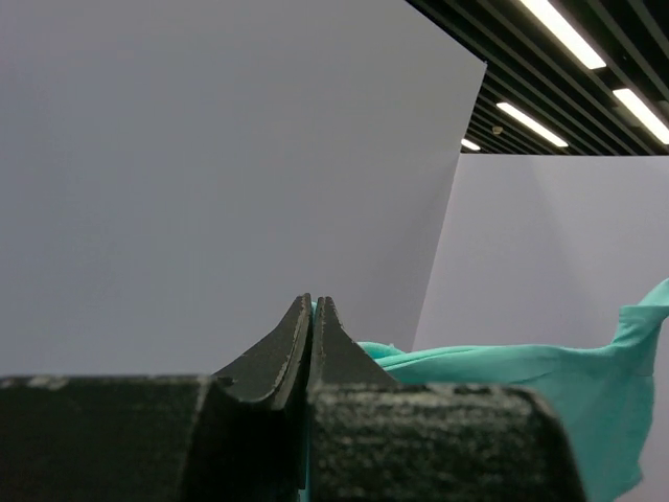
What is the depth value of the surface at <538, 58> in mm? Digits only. 2465
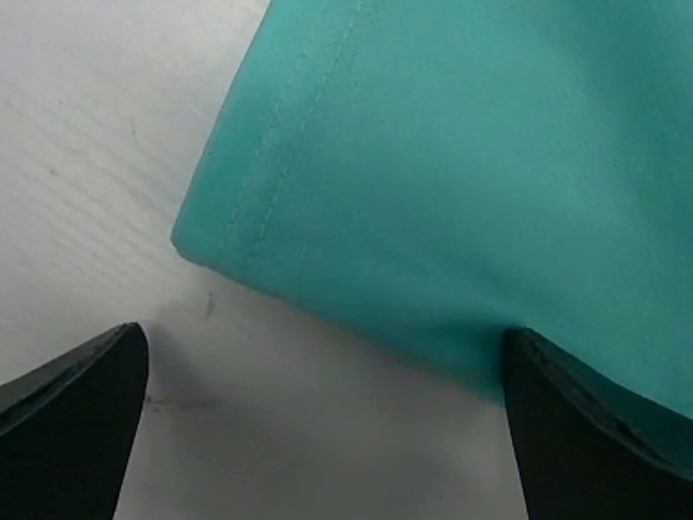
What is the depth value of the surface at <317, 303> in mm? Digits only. 154
